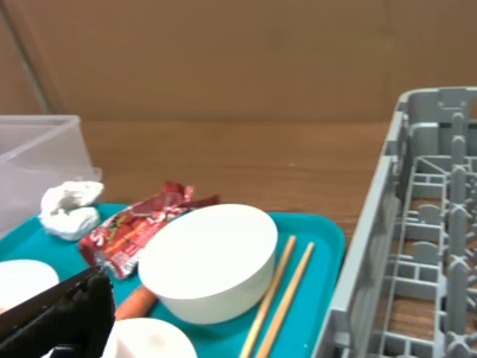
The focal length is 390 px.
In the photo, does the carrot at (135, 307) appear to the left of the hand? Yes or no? yes
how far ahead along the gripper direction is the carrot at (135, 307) ~0.164 m
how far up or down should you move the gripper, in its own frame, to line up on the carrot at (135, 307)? down: 0.185 m
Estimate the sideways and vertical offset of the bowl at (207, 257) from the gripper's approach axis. left: 0.078 m and down: 0.156 m
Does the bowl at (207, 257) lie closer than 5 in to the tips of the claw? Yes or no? no
